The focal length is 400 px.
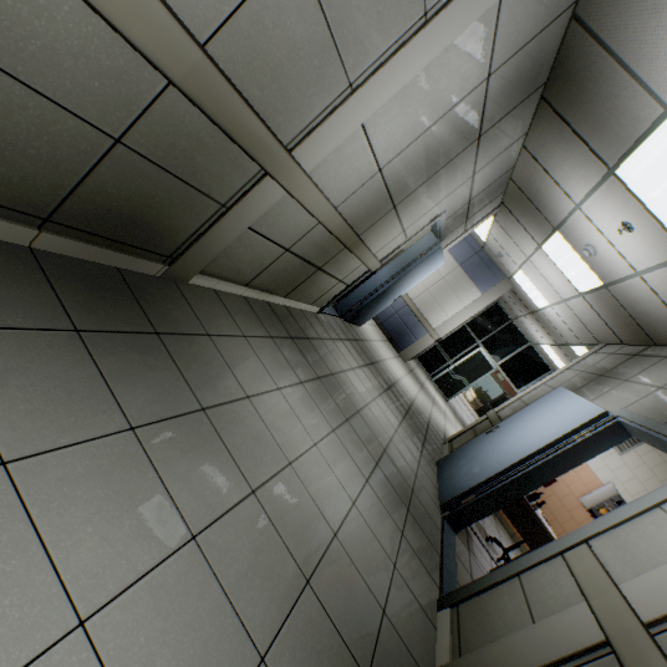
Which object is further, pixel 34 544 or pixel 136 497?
pixel 136 497

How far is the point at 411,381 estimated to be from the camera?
9.59 meters

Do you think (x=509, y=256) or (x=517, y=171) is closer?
(x=517, y=171)

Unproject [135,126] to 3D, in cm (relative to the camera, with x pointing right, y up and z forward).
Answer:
(-82, 84, 163)

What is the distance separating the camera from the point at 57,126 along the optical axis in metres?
1.44

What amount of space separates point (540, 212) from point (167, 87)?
18.3ft

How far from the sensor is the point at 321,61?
196 cm

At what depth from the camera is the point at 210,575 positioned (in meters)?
1.46

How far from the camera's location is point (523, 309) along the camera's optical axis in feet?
35.6

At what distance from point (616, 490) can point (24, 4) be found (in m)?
8.76

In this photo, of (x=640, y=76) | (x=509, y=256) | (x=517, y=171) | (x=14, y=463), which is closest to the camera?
(x=14, y=463)

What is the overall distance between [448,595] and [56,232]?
3.45 m

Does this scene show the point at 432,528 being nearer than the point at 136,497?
No

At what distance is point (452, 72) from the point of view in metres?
2.74

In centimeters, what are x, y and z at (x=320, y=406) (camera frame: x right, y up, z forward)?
(-12, -66, 353)

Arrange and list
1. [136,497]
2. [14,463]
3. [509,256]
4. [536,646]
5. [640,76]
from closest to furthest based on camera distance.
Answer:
[14,463] < [136,497] < [536,646] < [640,76] < [509,256]

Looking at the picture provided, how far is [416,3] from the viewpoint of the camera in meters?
2.02

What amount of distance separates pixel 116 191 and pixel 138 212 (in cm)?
20

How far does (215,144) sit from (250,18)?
571 mm

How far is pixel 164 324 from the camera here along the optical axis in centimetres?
229

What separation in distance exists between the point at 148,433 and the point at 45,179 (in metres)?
1.11

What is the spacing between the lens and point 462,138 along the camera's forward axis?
376cm

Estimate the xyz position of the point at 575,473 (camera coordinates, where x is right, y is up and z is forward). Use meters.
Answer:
(4.29, -2.50, 7.17)
